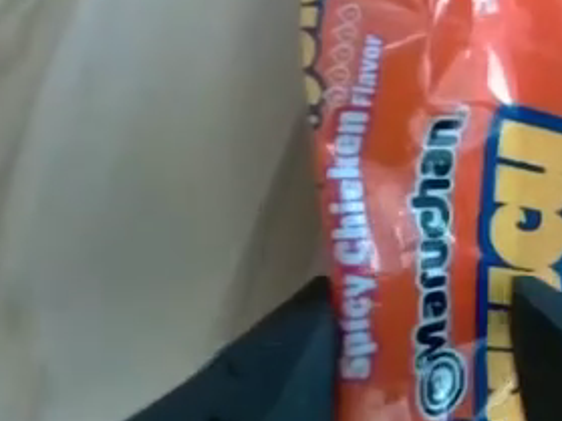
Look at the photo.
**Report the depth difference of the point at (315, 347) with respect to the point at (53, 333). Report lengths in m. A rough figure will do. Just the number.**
-0.03

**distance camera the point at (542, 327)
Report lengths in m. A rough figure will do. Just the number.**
0.09

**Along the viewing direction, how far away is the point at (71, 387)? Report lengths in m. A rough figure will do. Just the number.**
0.11

